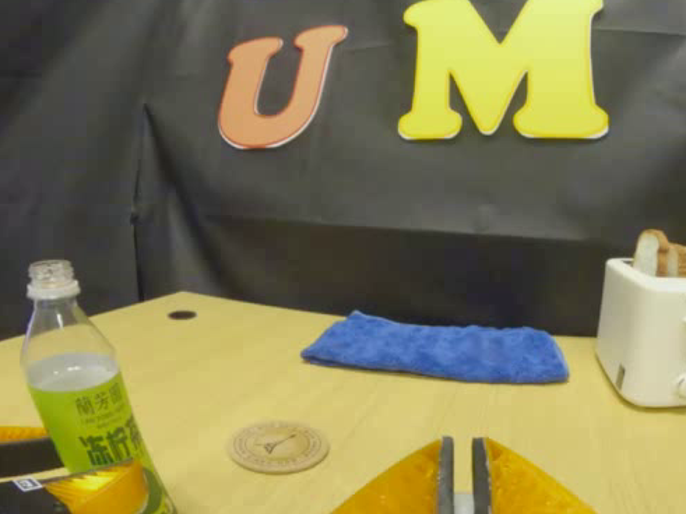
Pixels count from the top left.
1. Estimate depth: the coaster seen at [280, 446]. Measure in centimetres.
37.9 centimetres.
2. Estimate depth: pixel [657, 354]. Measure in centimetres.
37.0 centimetres.
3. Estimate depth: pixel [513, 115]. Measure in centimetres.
65.2 centimetres.
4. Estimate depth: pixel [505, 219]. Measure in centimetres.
67.2 centimetres.
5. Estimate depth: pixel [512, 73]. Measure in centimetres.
64.3 centimetres.
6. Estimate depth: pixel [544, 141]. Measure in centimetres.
62.8 centimetres.
